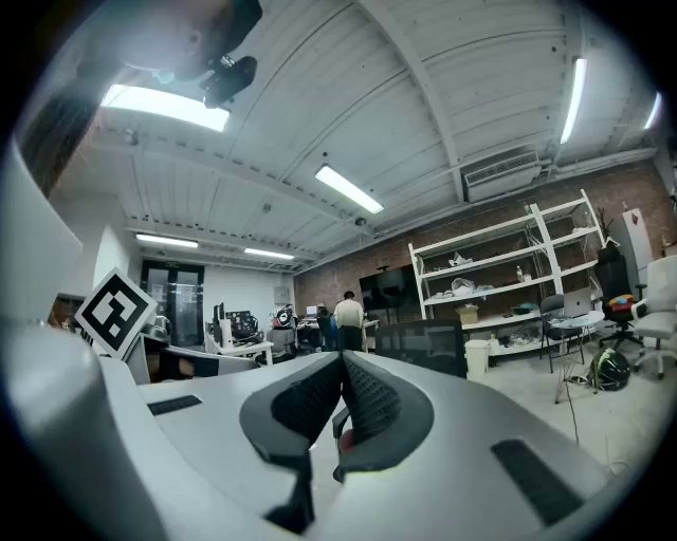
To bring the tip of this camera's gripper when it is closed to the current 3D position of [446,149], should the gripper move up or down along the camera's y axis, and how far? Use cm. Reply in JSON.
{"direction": "up", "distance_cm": 167.0}

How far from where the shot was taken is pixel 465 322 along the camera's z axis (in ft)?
6.522

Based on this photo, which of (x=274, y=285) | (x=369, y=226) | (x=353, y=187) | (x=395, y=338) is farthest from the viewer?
(x=274, y=285)

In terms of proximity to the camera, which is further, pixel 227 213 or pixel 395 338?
pixel 227 213

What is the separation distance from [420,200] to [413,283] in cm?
171.3

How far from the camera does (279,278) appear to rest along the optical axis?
5.761 metres

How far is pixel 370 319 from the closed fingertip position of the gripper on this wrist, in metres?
3.822

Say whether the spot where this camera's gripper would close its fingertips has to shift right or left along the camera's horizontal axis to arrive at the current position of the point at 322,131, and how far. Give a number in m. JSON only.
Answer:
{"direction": "left", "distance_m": 0.228}

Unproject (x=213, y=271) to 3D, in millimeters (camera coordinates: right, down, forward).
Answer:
(-4048, -105, 4228)

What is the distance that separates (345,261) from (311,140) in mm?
3266

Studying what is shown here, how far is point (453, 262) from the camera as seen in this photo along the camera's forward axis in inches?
93.79

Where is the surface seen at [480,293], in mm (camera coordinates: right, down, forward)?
(1965, 269, 1872)

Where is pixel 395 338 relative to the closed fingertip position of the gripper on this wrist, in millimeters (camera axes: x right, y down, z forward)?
(314, 325, 778)

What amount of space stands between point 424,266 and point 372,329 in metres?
1.827

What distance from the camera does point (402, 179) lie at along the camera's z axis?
2332 millimetres

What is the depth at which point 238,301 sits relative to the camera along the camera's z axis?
4.588m

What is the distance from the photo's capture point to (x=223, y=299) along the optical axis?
429.5 cm

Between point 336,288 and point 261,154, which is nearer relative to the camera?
point 261,154

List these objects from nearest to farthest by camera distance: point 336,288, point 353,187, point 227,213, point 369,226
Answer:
point 353,187, point 227,213, point 369,226, point 336,288

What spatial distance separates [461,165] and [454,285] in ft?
5.934

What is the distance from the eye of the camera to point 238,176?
63.68 inches

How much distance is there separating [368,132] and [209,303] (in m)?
5.566

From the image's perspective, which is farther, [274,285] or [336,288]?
[274,285]

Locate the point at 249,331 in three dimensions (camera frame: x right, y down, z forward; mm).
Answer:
(-1111, 677, 1694)

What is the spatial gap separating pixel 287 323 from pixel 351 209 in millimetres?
2456

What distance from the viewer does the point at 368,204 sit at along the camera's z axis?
2315 mm

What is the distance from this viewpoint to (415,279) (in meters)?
2.767
